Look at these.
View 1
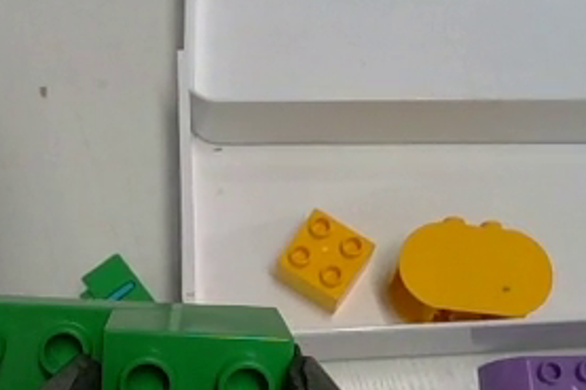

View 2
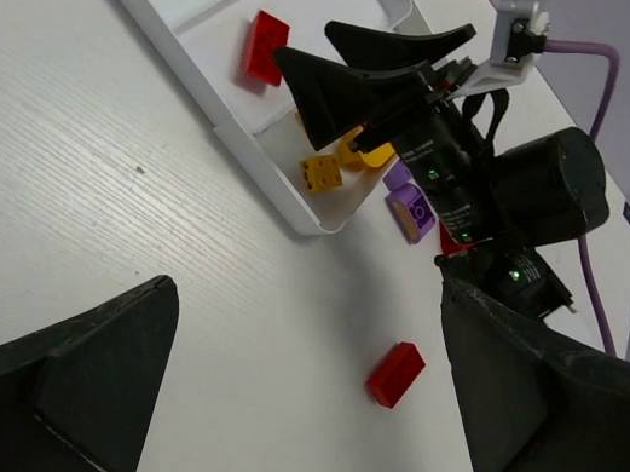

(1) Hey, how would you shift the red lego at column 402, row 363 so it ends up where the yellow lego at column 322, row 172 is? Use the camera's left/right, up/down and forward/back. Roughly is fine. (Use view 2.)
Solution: Left: 8 cm, up: 19 cm, back: 4 cm.
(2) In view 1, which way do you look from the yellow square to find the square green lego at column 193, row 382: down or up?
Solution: Down.
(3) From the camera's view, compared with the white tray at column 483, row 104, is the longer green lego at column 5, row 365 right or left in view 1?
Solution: Left.
